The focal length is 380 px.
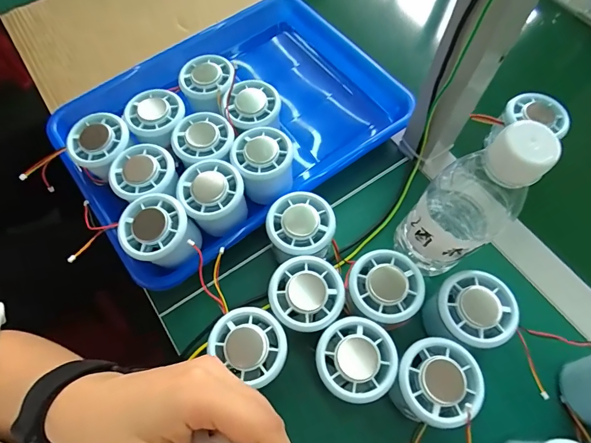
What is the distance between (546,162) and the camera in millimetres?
201

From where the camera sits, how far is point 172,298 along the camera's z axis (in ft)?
1.136

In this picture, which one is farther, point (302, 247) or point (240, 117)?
point (240, 117)

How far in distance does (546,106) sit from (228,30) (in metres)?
0.358

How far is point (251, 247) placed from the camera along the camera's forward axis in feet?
1.199

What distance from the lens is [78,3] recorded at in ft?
1.691

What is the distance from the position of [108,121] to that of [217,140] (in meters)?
0.107

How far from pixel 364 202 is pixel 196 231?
174mm

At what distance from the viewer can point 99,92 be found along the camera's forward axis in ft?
1.388

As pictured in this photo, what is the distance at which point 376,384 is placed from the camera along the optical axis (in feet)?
0.874

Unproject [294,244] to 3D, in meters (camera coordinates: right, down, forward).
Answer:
(-0.001, 0.019, 0.313)

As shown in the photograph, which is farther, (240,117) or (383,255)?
(240,117)

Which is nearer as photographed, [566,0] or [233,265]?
[233,265]

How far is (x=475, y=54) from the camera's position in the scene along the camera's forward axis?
26.9 cm

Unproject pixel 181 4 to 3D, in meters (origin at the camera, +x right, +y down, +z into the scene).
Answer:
(-0.182, -0.344, 0.603)

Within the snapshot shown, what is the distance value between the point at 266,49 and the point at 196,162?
244 millimetres

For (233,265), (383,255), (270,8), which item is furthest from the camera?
(270,8)

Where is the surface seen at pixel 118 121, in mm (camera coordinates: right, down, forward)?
(-167, -94, 358)

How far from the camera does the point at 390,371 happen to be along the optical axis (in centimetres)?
26.9

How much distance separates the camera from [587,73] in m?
0.663

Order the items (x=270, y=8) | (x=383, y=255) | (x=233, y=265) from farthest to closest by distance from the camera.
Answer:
(x=270, y=8) > (x=233, y=265) > (x=383, y=255)

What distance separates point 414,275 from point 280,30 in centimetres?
36.7
